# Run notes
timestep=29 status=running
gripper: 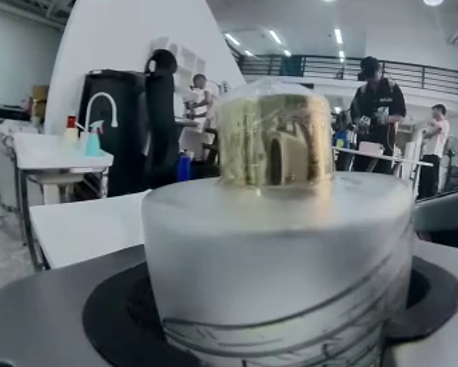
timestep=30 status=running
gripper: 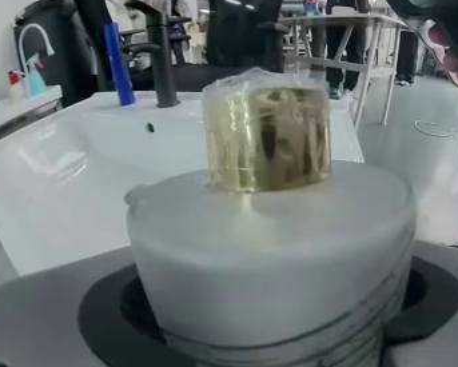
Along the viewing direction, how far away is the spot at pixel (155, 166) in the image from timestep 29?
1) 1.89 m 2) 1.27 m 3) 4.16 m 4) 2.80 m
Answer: 2
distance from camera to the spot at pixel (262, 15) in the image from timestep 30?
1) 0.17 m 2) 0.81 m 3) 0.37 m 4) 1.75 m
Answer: 2
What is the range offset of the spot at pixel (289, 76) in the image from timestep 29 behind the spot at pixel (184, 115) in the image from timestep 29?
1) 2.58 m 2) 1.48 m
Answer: 1
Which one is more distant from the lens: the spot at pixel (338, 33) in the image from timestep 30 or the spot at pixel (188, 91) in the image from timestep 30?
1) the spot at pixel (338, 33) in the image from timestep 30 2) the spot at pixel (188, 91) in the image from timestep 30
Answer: 1
